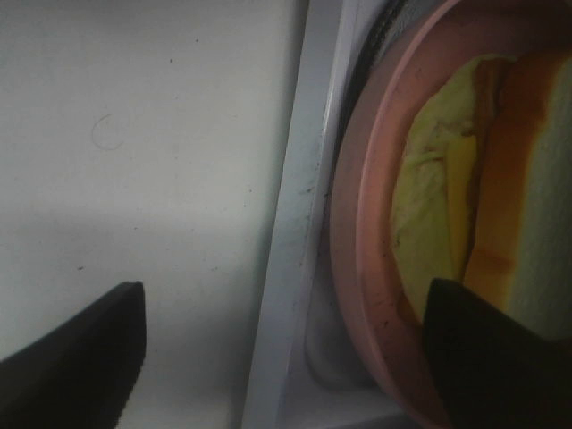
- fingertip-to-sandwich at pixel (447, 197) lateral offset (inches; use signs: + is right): +2.9
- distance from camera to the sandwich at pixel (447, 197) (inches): 7.8
